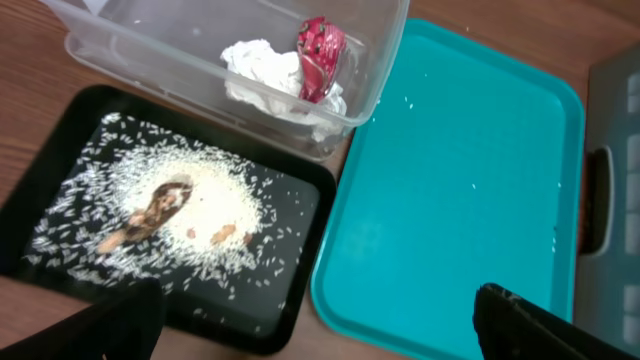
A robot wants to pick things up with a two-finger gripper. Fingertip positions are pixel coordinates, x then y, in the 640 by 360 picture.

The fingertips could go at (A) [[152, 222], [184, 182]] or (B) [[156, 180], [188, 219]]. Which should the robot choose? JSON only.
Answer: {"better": "B", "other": "slips"}

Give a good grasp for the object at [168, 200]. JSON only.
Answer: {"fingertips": [[157, 179], [183, 223]]}

